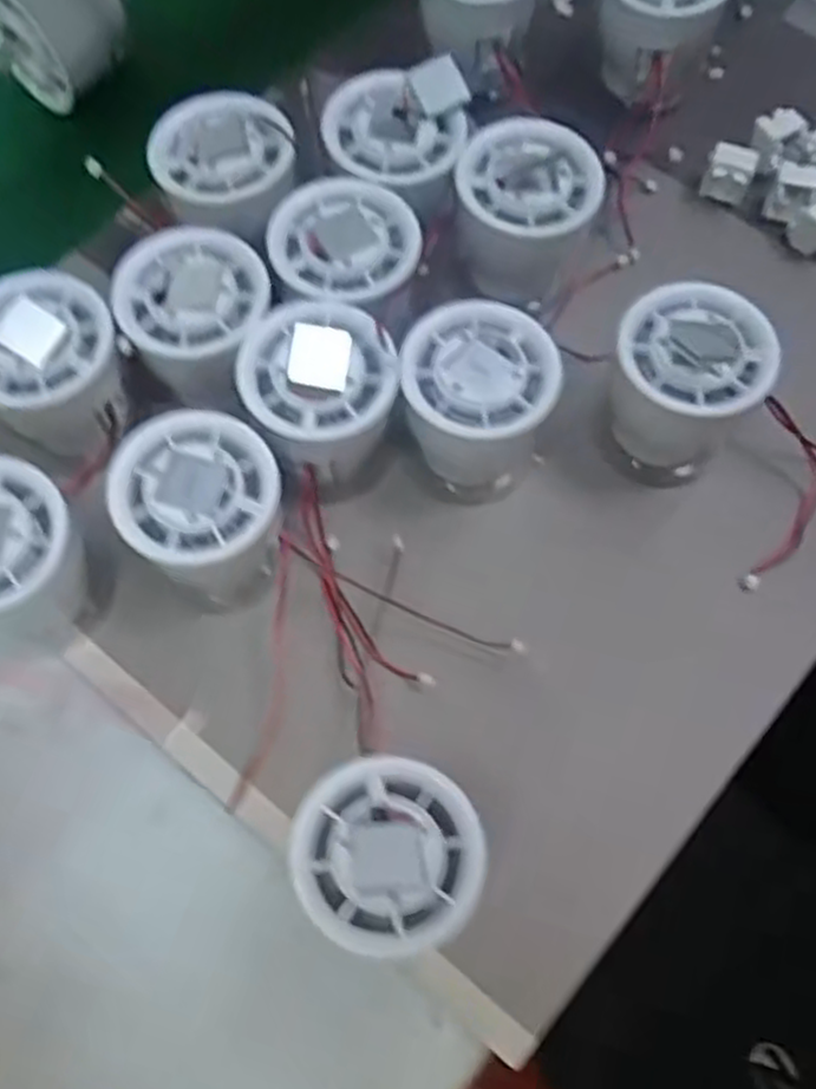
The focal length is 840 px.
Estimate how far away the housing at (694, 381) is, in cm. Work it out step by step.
Edge pixels: (689, 280), (689, 480)
True span: about 7.9 cm
Span in pixels = 480 - 280 = 200 px
Depth = focal length * true span / span in pixels = 840 * 7.9 / 200 = 33.2 cm
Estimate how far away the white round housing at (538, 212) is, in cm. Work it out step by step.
Edge pixels: (528, 116), (528, 307)
True span: about 8.0 cm
Span in pixels = 307 - 116 = 191 px
Depth = focal length * true span / span in pixels = 840 * 8.0 / 191 = 35.2 cm
